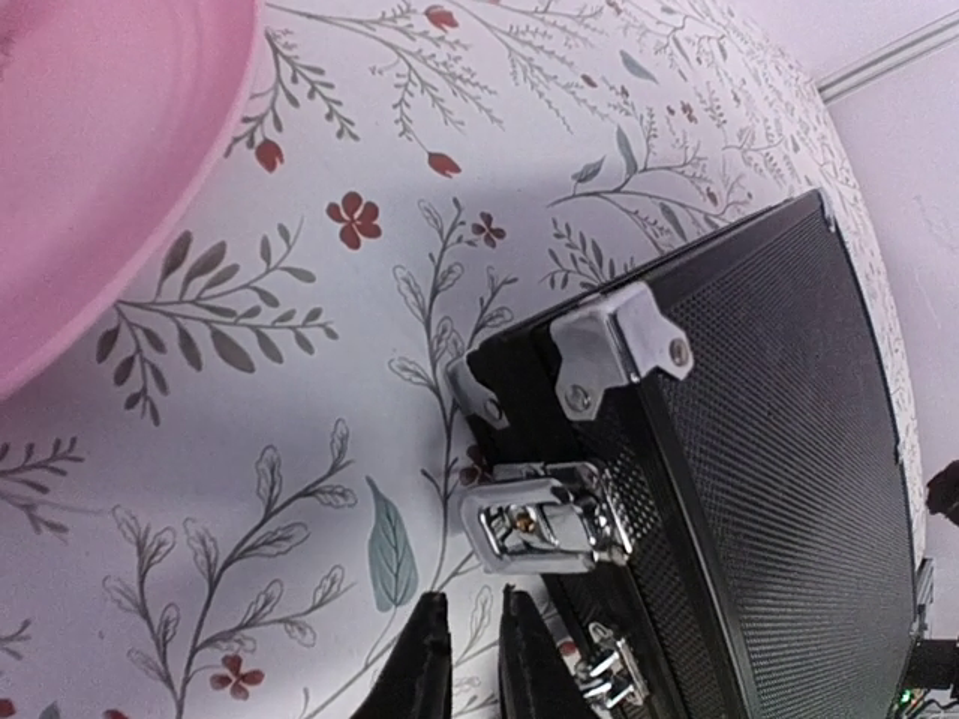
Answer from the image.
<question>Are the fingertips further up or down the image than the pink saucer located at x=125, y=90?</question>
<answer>down</answer>
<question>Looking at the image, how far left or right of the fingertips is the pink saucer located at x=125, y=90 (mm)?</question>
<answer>left: 93 mm</answer>
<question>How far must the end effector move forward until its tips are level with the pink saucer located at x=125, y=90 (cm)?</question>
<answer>about 5.9 cm</answer>
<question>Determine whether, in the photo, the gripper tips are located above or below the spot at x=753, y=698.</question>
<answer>above</answer>
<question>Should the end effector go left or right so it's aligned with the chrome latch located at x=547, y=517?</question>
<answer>right</answer>
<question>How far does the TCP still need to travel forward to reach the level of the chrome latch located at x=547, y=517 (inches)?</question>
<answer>about 0.9 in</answer>
